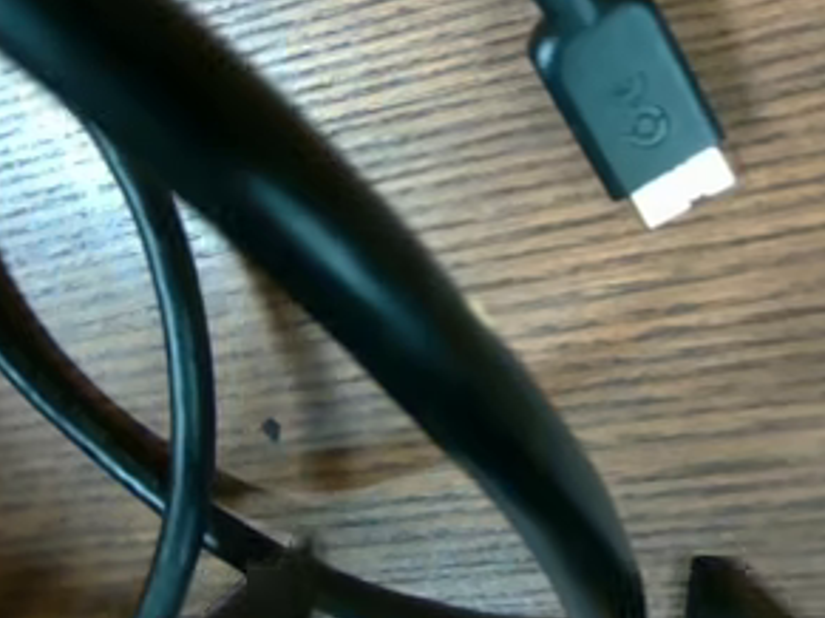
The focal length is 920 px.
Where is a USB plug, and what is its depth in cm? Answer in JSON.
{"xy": [610, 63], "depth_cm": 10.4}
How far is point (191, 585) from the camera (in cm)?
13.5
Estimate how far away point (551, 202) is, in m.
0.12
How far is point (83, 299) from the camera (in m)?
0.14
